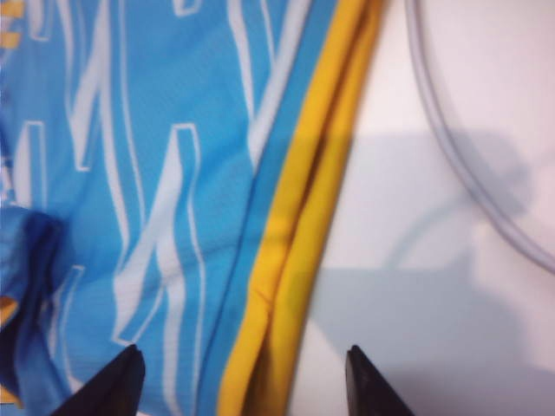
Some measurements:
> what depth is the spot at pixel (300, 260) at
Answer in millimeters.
about 127 millimeters
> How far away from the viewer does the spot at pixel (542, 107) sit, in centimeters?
about 10.4 centimeters
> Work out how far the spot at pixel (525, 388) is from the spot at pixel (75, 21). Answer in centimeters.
about 25.4 centimeters
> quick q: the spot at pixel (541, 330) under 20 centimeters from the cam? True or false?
true
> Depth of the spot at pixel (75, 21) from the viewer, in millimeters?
about 213 millimeters
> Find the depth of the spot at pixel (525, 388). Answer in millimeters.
about 102 millimeters
